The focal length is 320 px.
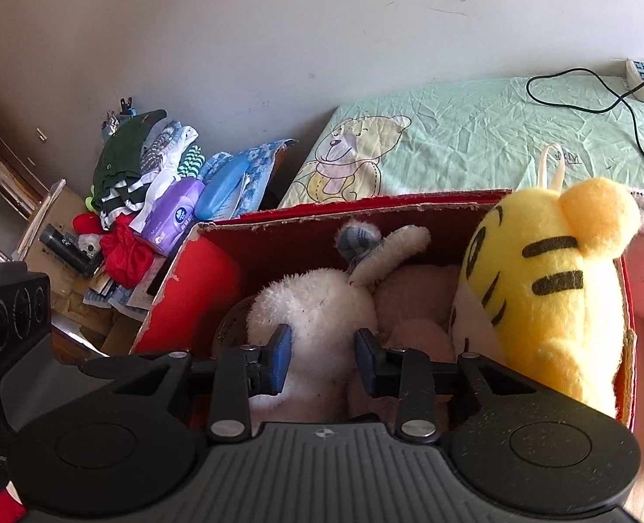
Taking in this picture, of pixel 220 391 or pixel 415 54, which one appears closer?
pixel 220 391

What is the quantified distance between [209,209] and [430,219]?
0.467 m

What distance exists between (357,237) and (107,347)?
128.0cm

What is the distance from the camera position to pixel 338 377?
0.151 meters

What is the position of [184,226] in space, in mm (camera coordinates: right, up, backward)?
(-256, 64, -564)

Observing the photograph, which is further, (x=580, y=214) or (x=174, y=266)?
(x=174, y=266)

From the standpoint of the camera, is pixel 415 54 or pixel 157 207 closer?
pixel 415 54

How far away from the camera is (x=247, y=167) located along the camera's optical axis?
597mm

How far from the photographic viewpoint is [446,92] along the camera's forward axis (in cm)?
44.4

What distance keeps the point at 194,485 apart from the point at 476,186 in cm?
35.5

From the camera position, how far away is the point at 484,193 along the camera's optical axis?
0.149 meters

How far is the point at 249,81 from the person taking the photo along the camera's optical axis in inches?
23.60

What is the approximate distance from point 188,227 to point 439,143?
0.454 meters

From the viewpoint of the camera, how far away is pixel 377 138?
1.470 feet

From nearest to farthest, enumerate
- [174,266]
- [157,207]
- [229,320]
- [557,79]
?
[174,266], [229,320], [557,79], [157,207]

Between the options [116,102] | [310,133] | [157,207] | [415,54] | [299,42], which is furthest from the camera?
[116,102]

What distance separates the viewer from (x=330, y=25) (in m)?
0.445

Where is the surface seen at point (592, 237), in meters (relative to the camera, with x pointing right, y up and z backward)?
(0.083, 0.007, -0.074)

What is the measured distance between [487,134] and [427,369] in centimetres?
37.8

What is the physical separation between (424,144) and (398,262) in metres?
0.288

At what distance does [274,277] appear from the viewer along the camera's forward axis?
0.946ft

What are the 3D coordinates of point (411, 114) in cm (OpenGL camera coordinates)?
(13.7, 22.7, -45.1)

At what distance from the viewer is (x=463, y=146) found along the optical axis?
360 mm
